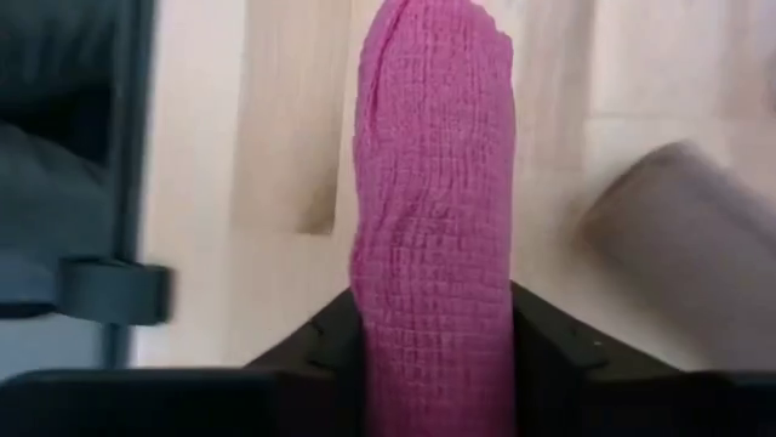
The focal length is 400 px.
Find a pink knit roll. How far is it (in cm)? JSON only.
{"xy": [434, 113], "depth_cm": 7.7}
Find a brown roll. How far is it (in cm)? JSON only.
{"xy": [677, 223], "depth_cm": 13.9}
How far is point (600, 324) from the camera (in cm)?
14.3
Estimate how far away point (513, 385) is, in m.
0.080
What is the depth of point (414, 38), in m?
0.079
